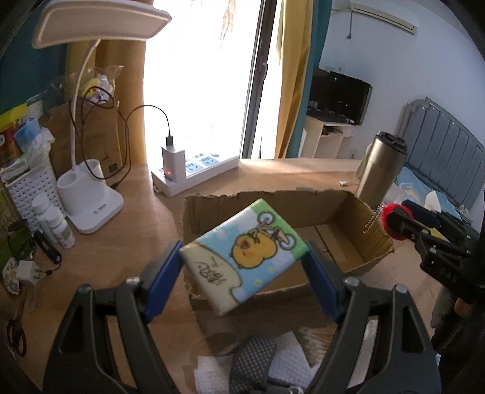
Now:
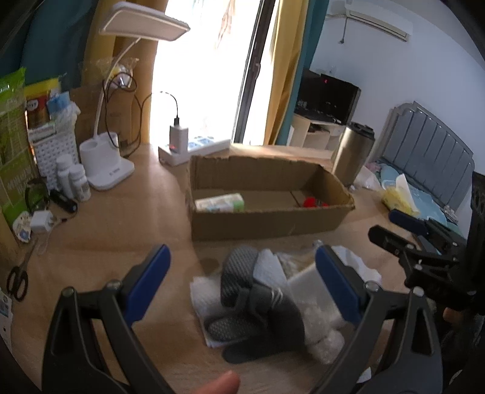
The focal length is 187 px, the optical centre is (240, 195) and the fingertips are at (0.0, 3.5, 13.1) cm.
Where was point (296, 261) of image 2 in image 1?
[322, 337]
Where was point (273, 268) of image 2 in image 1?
[294, 359]
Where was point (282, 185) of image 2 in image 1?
[304, 219]
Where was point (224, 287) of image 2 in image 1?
[233, 385]
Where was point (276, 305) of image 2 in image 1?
out of view
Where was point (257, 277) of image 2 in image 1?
[274, 373]
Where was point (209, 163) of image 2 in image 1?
[212, 203]
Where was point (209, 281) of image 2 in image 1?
[216, 368]
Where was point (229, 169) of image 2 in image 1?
[239, 208]
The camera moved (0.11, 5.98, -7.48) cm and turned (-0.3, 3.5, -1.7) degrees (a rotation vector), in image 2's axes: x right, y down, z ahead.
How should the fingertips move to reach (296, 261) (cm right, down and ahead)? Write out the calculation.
Match in image 1: (322, 337)
Lens distortion: too large to triangulate
Depth ≈ 21.2 cm
Right of the camera ≈ 6.9 cm
Down from the camera ≈ 8.1 cm
From the fingertips = (right, down, depth) - fingertips = (6.9, 8.1, 21.2) - (0.0, 3.5, 13.1) = (6.9, 4.6, 8.1) cm
Would the fingertips close on that exact spot? no
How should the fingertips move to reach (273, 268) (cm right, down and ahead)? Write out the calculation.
Match in image 1: (294, 359)
Lens distortion: too large to triangulate
Depth ≈ 17.8 cm
Right of the camera ≈ 3.3 cm
Down from the camera ≈ 7.5 cm
From the fingertips = (right, down, depth) - fingertips = (3.3, 7.5, 17.8) - (0.0, 3.5, 13.1) = (3.3, 4.0, 4.7) cm
Would the fingertips close on that exact spot? no
